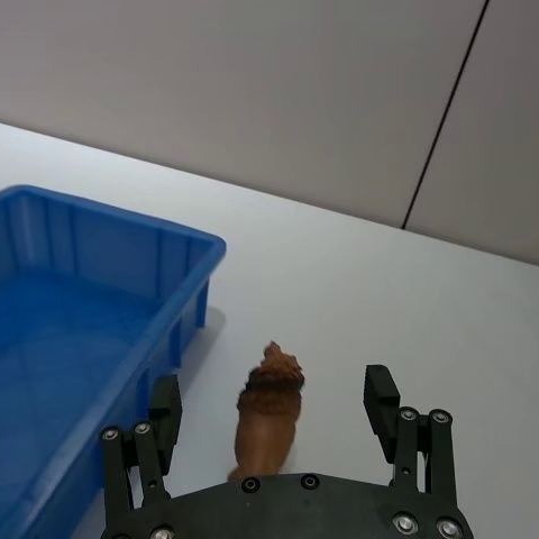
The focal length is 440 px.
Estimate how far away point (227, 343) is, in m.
0.34
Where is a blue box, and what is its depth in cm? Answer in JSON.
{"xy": [65, 300], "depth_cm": 34.6}
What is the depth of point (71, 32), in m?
0.56
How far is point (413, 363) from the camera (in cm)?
36.0
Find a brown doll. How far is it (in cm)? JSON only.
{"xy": [270, 399], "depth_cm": 22.4}
